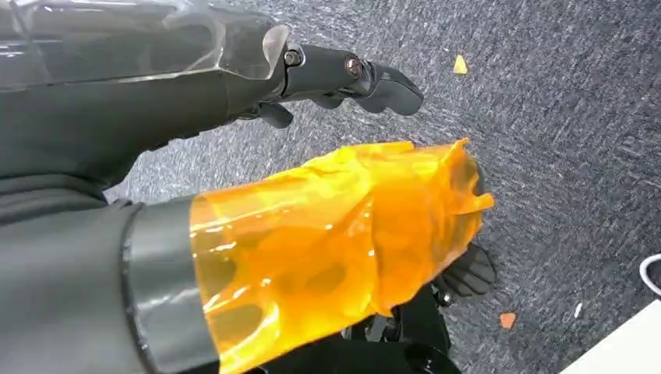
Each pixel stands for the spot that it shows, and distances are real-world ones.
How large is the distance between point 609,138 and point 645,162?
6.3 centimetres

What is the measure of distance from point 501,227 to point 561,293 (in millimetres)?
153

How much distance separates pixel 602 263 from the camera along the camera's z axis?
0.587 meters

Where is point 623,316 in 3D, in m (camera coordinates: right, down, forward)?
(0.506, 0.220, 0.578)

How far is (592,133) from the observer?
57.9 cm

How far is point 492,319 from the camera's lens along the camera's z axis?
26.74 inches

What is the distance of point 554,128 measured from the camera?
60.7 cm

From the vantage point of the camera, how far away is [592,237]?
591mm

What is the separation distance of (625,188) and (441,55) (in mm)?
407

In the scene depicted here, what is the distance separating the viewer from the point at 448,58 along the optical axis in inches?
27.32

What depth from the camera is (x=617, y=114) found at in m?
0.561

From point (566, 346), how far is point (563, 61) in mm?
520

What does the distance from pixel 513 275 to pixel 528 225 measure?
0.336ft

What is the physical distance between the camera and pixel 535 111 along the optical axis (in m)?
0.621

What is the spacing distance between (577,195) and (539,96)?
0.192 metres

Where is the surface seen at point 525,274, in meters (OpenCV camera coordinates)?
(0.377, 0.165, 0.646)

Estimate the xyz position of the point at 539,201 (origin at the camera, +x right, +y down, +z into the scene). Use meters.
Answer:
(0.392, 0.023, 0.627)

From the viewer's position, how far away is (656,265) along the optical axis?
0.556 metres
